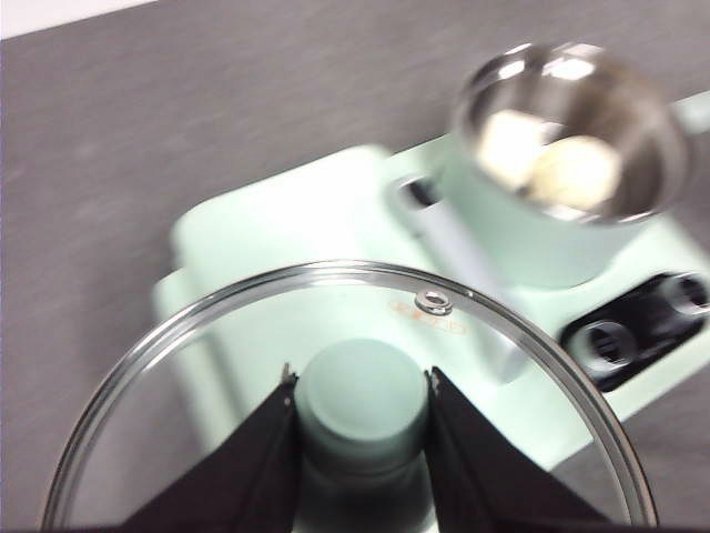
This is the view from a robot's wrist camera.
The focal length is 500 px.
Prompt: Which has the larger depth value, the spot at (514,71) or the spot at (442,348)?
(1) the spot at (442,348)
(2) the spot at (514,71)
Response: 2

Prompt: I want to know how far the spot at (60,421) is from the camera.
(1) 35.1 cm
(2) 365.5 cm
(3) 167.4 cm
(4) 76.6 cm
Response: 1

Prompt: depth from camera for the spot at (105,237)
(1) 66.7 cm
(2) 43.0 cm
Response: 2

